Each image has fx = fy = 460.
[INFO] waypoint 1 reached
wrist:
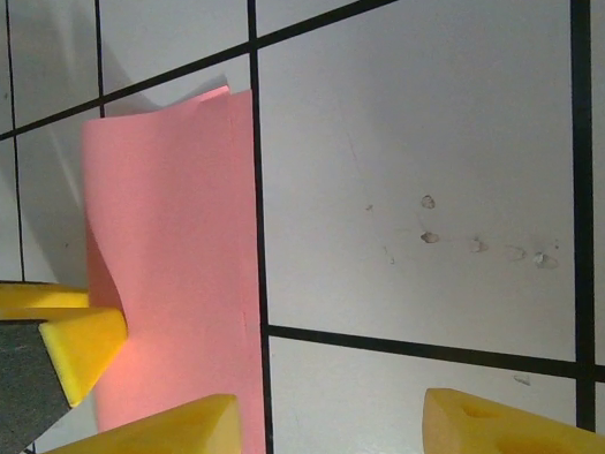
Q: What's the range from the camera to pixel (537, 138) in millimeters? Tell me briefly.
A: The camera sees pixel (537, 138) at a depth of 107 mm.
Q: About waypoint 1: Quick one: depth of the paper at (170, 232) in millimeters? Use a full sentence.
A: The camera is separated from the paper at (170, 232) by 192 mm.
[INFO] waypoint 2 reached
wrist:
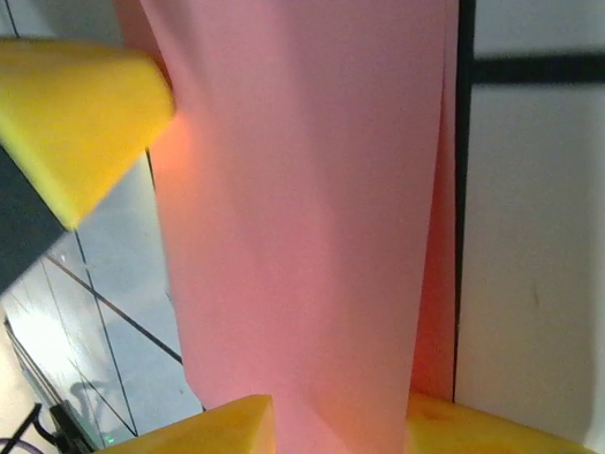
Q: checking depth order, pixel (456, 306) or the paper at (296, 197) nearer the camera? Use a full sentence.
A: Depth-wise, of pixel (456, 306) and the paper at (296, 197), the nearer is pixel (456, 306).
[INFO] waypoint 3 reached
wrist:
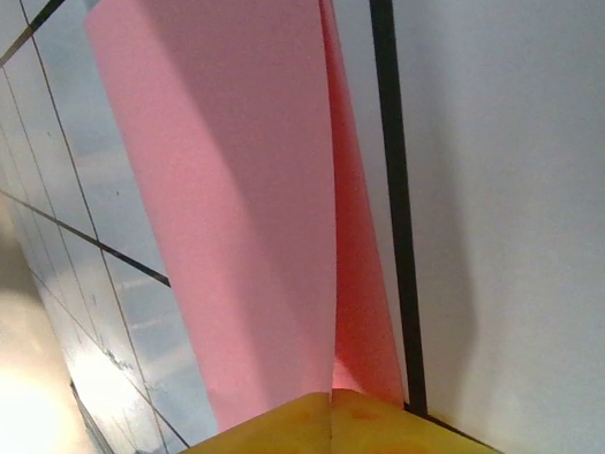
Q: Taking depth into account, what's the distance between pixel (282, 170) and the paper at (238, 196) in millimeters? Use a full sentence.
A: The distance from pixel (282, 170) to the paper at (238, 196) is 20 mm.
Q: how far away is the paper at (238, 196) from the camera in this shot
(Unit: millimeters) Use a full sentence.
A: From where the picture was taken, the paper at (238, 196) is about 105 mm away.
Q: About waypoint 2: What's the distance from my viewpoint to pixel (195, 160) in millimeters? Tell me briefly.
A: The camera is separated from pixel (195, 160) by 119 mm.
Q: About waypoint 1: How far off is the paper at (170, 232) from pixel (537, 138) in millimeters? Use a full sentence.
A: The paper at (170, 232) lies at a distance from pixel (537, 138) of about 142 mm.
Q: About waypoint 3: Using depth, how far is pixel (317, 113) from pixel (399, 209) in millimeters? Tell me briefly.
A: distance from pixel (317, 113) to pixel (399, 209) is roughly 21 mm
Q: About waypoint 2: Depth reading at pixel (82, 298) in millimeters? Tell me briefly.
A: The camera depth at pixel (82, 298) is 257 mm.
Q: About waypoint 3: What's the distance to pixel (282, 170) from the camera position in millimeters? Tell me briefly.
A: Along the camera's viewing axis, pixel (282, 170) is 88 mm out.
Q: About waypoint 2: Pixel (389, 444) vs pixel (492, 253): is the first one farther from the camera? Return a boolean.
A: True
